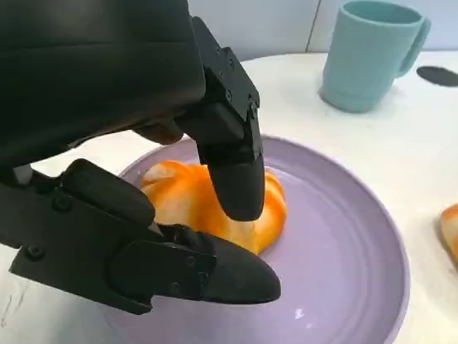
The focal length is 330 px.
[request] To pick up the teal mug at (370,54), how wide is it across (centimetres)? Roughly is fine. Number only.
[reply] 9
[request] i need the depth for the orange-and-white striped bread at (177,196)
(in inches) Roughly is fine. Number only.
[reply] 8
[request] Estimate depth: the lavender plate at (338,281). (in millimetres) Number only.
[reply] 217
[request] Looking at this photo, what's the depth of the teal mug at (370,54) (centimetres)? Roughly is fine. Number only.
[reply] 31
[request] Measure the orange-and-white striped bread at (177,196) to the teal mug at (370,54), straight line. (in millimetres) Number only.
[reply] 246
